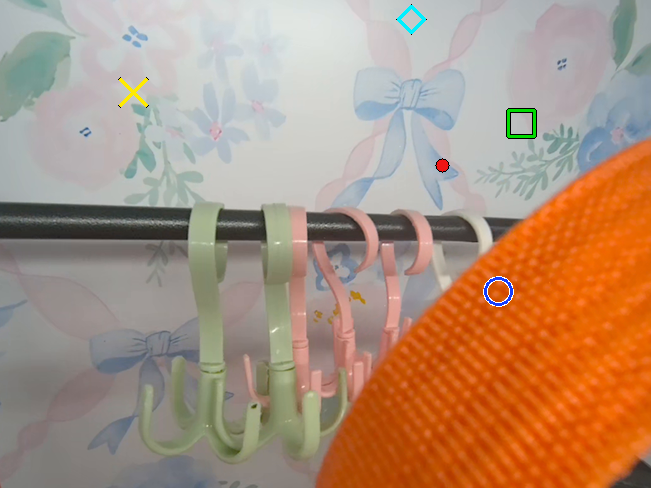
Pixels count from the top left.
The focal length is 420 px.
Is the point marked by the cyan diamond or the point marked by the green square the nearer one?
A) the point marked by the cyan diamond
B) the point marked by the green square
A
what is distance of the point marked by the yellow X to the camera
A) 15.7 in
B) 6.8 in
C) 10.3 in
A
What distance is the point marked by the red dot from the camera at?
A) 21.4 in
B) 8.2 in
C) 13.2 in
A
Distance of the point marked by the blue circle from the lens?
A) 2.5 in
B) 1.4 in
A
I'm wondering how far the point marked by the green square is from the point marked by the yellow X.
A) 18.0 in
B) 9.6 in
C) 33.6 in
A
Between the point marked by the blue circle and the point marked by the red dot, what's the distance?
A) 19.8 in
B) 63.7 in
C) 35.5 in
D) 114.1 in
A
